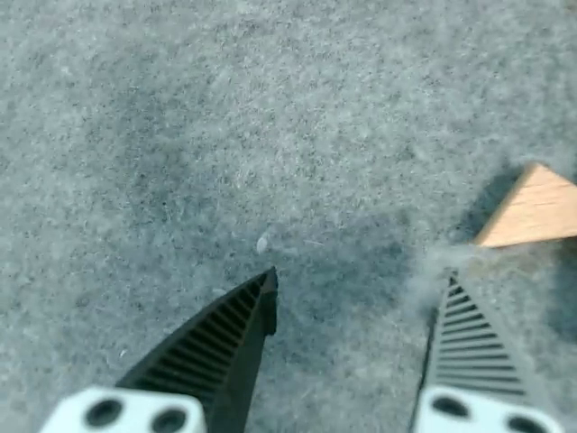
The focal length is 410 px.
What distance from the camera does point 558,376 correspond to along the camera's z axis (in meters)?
0.121

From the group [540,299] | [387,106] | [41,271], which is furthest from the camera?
[41,271]

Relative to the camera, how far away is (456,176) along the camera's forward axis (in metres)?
0.140

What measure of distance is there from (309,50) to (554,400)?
0.146 metres

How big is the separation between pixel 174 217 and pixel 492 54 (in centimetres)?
13.3

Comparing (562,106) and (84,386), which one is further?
(84,386)

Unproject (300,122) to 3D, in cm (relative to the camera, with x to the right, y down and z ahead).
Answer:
(0.5, -3.6, 15.7)

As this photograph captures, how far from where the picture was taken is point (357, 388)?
13.4cm

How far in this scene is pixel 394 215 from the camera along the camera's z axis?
142mm

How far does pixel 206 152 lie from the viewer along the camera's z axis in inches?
6.55

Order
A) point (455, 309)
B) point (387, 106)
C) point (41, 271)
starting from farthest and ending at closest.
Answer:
point (41, 271)
point (387, 106)
point (455, 309)

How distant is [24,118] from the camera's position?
19.3cm

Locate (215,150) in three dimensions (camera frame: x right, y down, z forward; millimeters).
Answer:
(-29, -27, 165)

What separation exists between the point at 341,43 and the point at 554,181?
0.296 ft

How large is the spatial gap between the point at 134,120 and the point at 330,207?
0.096 metres

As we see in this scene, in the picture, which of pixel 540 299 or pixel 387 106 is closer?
pixel 540 299

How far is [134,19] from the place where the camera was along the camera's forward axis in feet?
0.623

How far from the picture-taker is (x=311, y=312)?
0.142m

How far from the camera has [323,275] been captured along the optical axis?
14.3 cm

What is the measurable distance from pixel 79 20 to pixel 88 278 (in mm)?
125

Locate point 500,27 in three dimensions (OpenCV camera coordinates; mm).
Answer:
(76, -68, 146)

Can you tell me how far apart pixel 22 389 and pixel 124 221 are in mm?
78

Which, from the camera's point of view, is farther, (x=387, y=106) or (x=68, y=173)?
(x=68, y=173)
